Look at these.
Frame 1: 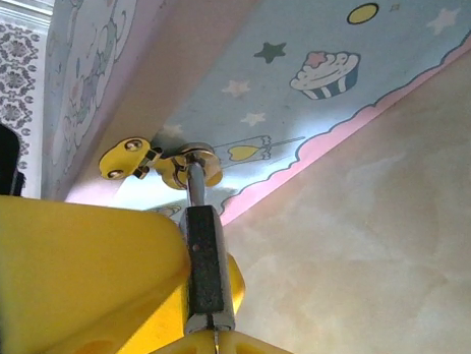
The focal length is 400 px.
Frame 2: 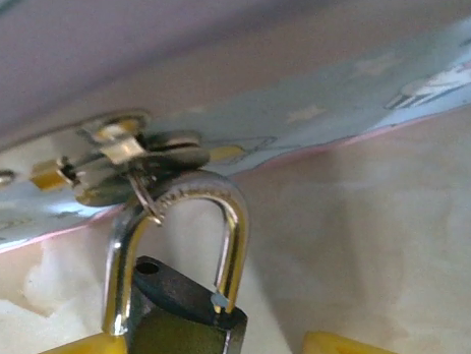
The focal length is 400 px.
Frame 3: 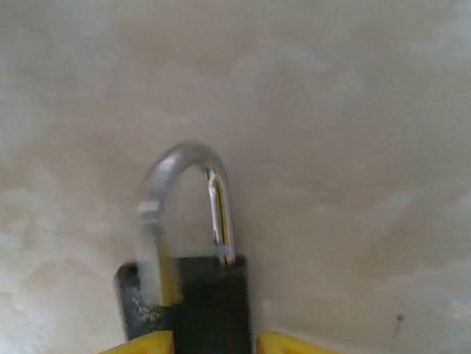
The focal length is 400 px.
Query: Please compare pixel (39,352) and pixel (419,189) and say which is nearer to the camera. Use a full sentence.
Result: Looking at pixel (39,352) and pixel (419,189), what sits nearer the lens is pixel (419,189).
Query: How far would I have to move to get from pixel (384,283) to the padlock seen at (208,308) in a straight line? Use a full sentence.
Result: In the real scene, pixel (384,283) and the padlock seen at (208,308) are separated by 0.040 metres, point to point.
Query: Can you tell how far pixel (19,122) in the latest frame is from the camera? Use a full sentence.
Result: The range from the camera to pixel (19,122) in the latest frame is 0.104 metres.
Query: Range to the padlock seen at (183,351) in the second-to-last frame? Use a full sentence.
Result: The depth of the padlock seen at (183,351) in the second-to-last frame is 0.083 metres.
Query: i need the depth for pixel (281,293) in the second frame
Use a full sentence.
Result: The camera sees pixel (281,293) in the second frame at a depth of 0.097 metres.
